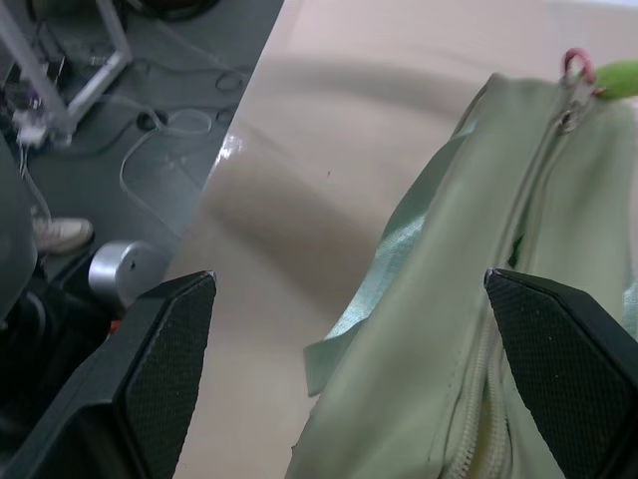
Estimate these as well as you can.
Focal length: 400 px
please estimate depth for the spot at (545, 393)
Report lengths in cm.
about 7.8 cm
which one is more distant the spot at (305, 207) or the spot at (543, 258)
the spot at (305, 207)
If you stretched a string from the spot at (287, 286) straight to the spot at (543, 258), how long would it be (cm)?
about 18.2 cm
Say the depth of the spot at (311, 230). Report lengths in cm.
about 31.7 cm
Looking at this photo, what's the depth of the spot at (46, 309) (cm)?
about 35.1 cm
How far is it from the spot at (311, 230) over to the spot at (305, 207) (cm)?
about 2.5 cm
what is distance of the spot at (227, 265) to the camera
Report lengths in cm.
about 29.6 cm
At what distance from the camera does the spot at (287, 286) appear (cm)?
about 28.7 cm
